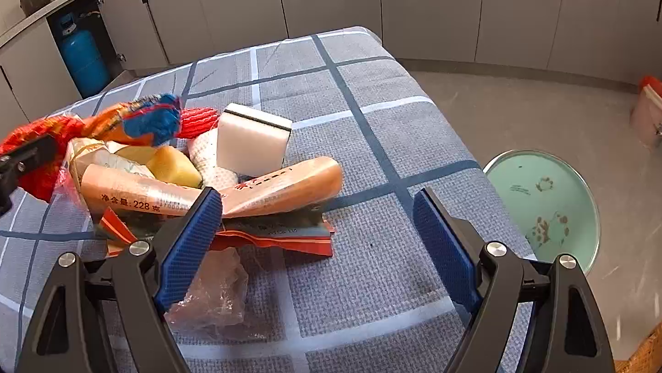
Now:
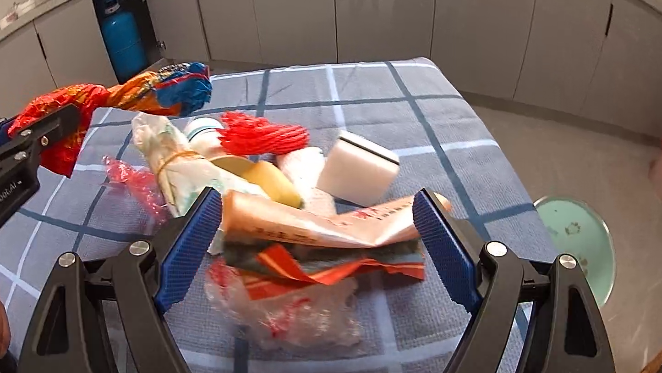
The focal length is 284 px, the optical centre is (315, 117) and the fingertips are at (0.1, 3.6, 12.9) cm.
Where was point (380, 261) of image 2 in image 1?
[251, 234]
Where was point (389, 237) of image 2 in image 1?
[245, 207]
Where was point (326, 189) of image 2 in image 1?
[226, 166]
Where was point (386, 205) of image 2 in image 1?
[269, 174]
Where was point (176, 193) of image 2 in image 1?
[84, 186]
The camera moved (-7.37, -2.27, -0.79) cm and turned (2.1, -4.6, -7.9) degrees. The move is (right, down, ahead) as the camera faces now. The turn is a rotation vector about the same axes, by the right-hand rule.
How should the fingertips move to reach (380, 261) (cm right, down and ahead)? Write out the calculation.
In image 1: (251, 234)
Lens distortion: too large to triangulate
Depth by eye ≈ 15.5 cm
Right of the camera ≈ 4.0 cm
Down from the camera ≈ 8.9 cm
Offset = (right, down, depth) − fingertips = (4.0, 8.9, 15.5) − (0.1, 3.6, 12.9) = (3.9, 5.3, 2.6) cm
Between the fingers? no
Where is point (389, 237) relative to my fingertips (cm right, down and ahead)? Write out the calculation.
In image 1: (245, 207)
Lens distortion: too large to triangulate
Depth by eye ≈ 15.0 cm
Right of the camera ≈ 4.3 cm
Down from the camera ≈ 7.0 cm
Offset = (right, down, depth) − fingertips = (4.3, 7.0, 15.0) − (0.1, 3.6, 12.9) = (4.2, 3.4, 2.1) cm
Between the fingers? no
